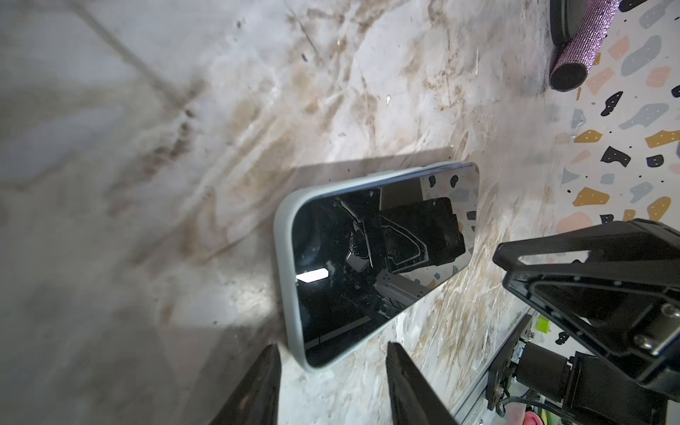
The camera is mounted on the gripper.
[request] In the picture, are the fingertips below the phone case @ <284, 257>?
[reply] yes
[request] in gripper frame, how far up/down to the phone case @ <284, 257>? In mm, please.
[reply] up 39
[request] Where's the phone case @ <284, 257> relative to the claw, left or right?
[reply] left
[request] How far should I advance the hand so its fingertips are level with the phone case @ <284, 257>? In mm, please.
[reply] 10
